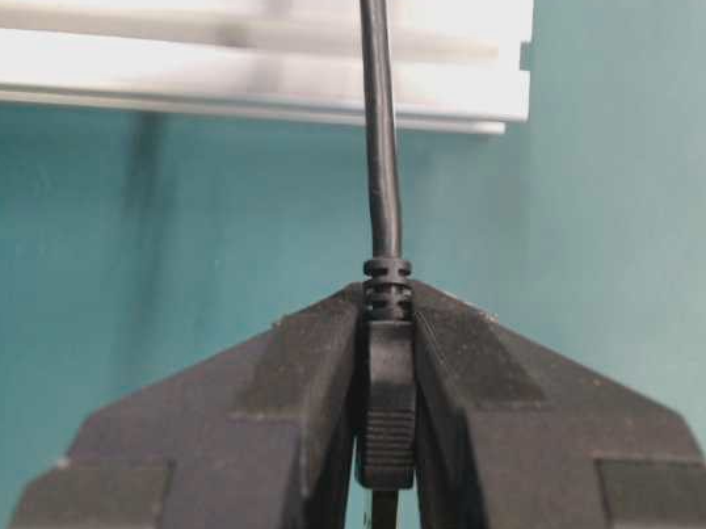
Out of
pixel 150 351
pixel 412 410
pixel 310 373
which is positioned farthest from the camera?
pixel 150 351

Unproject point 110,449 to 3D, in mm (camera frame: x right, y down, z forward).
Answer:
(-21, 16, 73)

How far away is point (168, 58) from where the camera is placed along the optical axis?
0.618ft

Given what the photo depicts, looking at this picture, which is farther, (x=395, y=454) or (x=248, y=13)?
(x=248, y=13)

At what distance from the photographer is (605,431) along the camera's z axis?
0.075 meters

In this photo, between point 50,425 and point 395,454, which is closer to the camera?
point 395,454

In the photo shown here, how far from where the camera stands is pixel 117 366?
0.696ft

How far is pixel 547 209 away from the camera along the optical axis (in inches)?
8.91

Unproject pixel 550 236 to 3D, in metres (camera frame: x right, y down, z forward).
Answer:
(0.054, -0.007, 0.226)

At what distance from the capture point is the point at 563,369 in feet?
0.310

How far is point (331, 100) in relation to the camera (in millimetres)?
194

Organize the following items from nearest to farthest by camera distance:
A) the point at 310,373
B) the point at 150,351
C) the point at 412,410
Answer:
the point at 310,373
the point at 412,410
the point at 150,351

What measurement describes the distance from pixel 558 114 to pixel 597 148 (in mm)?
14

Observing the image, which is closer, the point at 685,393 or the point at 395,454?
the point at 395,454

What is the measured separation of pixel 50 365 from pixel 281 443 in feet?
0.504

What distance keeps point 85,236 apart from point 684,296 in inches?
6.37

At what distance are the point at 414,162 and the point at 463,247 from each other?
26 millimetres

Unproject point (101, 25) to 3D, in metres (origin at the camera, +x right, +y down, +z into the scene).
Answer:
(-0.057, -0.054, 0.191)

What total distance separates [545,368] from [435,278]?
5.02 inches

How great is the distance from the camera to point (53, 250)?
0.210m

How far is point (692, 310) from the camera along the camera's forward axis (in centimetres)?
23.2

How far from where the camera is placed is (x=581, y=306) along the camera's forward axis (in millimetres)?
228

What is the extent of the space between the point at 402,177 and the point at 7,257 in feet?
0.336
